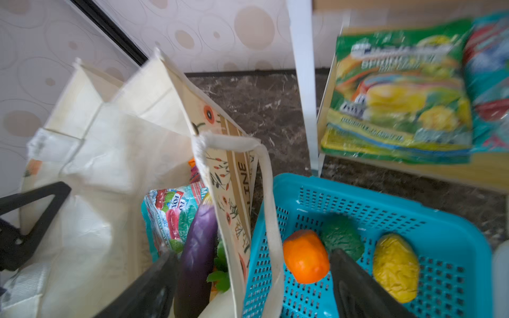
If the gripper must avoid moving toward the purple eggplant, should it shift left or right in the camera image? right
If this shot were printed on clear film and looked at from the back, would the purple eggplant appear on the left or right of the yellow fruit at (395, 259)? right
To turn away from the yellow fruit at (395, 259), should the wrist camera pan left or right? left
